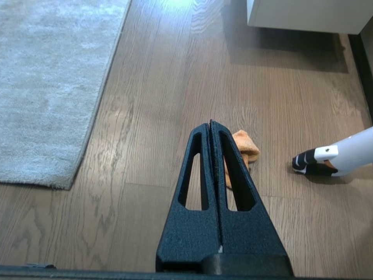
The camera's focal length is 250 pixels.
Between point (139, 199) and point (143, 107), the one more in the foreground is point (139, 199).
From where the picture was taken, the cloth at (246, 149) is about 27.6 in away.
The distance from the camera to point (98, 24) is 38.9 in.
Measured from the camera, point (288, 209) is 27.0 in away.
